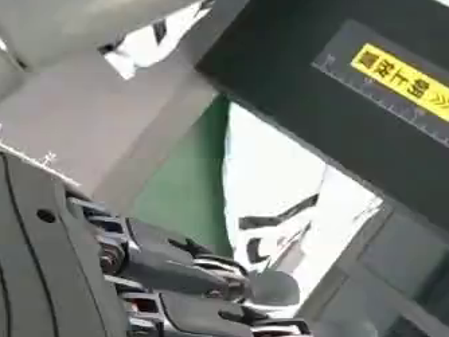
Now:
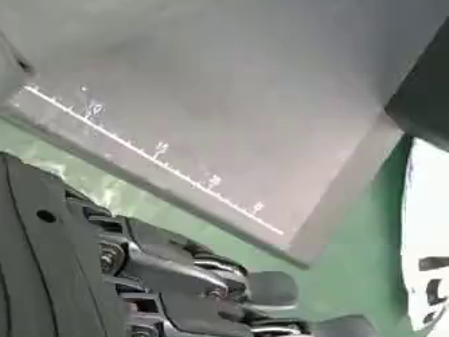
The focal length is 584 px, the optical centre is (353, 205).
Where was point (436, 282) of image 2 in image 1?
[256, 241]
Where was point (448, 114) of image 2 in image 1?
[257, 80]
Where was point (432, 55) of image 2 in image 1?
[247, 20]
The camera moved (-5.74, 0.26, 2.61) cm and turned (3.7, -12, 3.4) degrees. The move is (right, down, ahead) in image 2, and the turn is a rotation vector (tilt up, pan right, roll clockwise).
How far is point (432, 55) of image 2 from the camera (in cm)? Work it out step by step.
Match in image 1: (247, 20)
Lens distortion: small
Corrected for the turn = (247, 20) rotated by (-3.7, 12, -3.4) degrees = (362, 66)
Shift in x = 362 - 432 = -70 px
Pixels from centre = 362 - 353 = 9 px
Depth = (focal length * move right - pixels from centre * move ahead) / shift = (584 * (-5.74) - 9 * 2.61) / (-70) = (-3352.16 - 23.49) / (-70) = -3375.65 / (-70) = 48.2 cm
